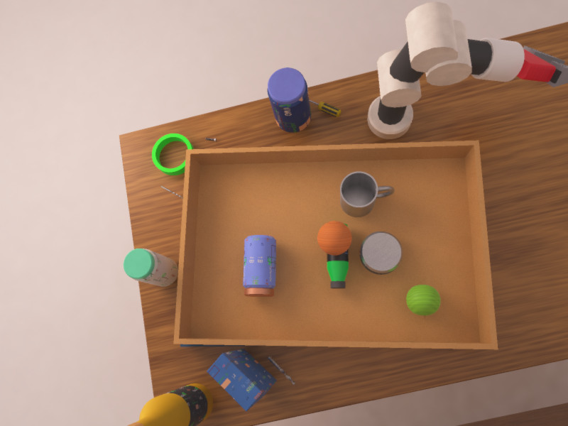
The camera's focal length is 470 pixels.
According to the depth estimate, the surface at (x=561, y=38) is 1.047 m from the camera.
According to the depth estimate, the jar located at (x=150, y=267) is 0.879 m from the camera.
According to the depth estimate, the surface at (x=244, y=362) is 0.857 m from the camera.
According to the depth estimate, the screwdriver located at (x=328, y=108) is 1.052 m from the camera.
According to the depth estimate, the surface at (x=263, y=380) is 0.847 m from the camera.
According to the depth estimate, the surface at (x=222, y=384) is 0.775 m from the camera.
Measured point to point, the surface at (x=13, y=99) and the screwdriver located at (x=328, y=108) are 1.498 m apart.
